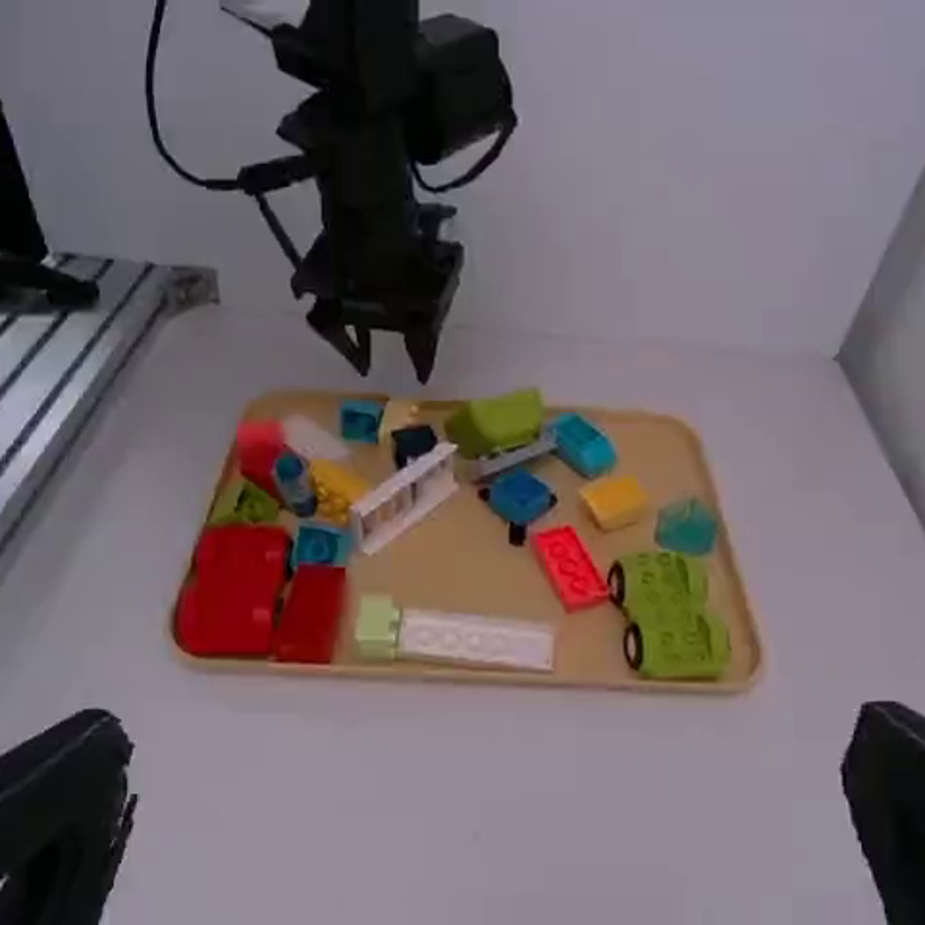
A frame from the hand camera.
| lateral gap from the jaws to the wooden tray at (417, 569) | left 5 centimetres |
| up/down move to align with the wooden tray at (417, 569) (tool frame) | down 22 centimetres |
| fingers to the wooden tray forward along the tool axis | 37 centimetres |
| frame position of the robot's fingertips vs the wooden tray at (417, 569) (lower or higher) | lower |
